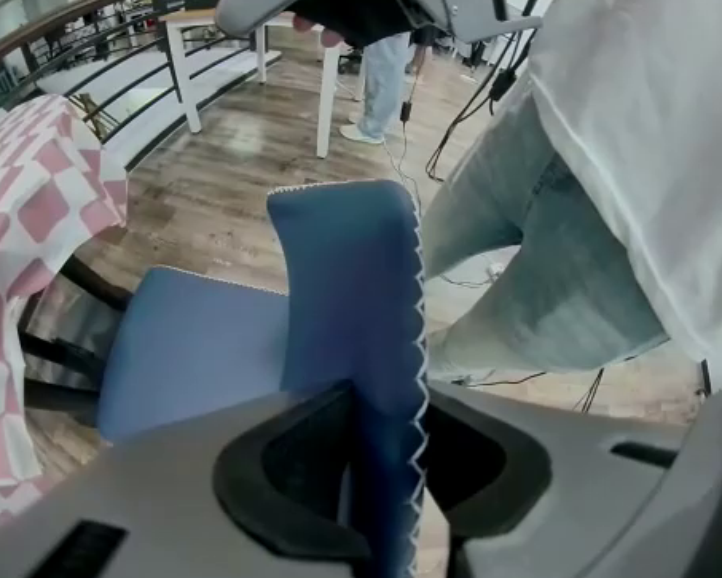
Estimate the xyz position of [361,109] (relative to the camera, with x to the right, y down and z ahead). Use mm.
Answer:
(-20, -1420, 1601)

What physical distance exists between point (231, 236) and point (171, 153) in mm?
818

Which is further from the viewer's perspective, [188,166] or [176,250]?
[188,166]

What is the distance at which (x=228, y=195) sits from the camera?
1.070 metres

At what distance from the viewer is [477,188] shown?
0.381 meters

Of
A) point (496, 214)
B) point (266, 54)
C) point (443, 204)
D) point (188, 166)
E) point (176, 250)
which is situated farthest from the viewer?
point (266, 54)

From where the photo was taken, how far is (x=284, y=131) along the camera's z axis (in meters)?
1.340

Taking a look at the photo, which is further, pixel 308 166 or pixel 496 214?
pixel 308 166

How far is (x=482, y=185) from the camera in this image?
36.8 centimetres

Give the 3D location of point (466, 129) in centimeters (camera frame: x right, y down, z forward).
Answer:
(93.4, -142.8, 176.3)

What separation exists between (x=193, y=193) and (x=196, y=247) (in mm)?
344

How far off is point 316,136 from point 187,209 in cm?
89.7

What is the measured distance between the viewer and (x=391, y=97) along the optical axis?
112.3 cm

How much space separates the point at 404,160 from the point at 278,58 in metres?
2.074

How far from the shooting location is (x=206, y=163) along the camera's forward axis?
112.8 cm

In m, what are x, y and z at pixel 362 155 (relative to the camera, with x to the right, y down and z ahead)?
(0.001, -0.826, 1.349)

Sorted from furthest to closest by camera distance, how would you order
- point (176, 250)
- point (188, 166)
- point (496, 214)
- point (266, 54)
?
point (266, 54)
point (188, 166)
point (176, 250)
point (496, 214)

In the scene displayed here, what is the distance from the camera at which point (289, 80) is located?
1.672 m

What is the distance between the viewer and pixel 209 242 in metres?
0.958

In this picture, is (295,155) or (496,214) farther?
(295,155)

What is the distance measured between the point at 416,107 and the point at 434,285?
5.838ft

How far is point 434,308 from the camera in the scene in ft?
3.371

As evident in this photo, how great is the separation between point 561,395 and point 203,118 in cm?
278.4
